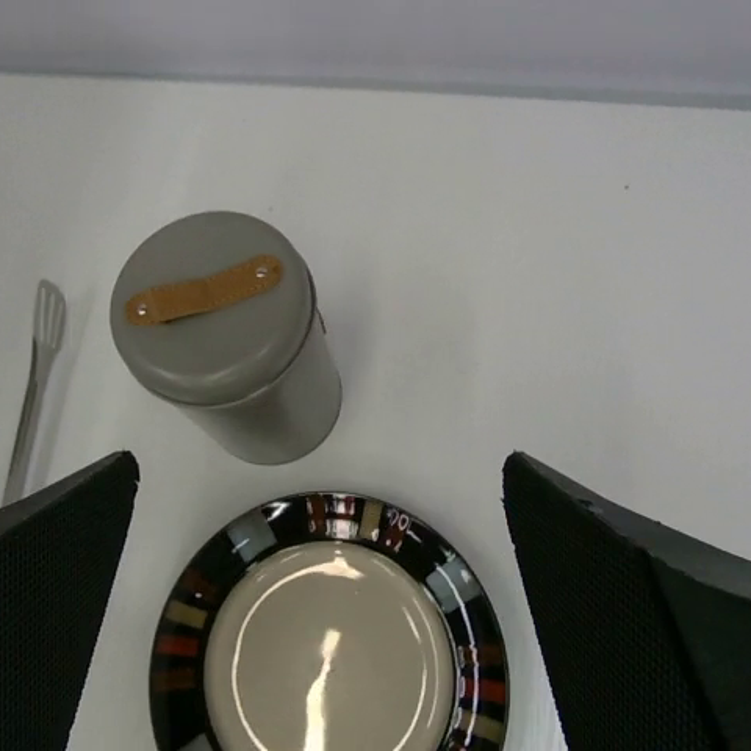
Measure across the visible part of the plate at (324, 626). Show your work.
Physical span ≈ 21.5 cm
Edge pixels: (160, 621), (496, 621)
Span in pixels = 496 - 160 = 336 px
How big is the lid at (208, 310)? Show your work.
Physical span ≈ 10.5 cm
Edge pixels: (139, 380), (283, 236)
Span in pixels = √((283 - 139)² + (380 - 236)²) = 204 px
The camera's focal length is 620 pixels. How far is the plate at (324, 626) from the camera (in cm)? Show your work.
Depth = focal length × physical span / span in pixels = 620 × 21.5 / 336 = 39.7 cm
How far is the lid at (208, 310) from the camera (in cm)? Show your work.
Depth = focal length × physical span / span in pixels = 620 × 10.5 / 204 = 31.9 cm
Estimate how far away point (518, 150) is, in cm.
52.6
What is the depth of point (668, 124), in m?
0.515
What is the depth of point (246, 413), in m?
0.338
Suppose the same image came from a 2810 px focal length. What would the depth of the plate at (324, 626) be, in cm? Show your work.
Depth = focal length × physical span / span in pixels = 2810 × 21.5 / 336 = 179.8 cm
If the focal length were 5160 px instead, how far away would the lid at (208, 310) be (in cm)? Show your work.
Depth = focal length × physical span / span in pixels = 5160 × 10.5 / 204 = 265.6 cm
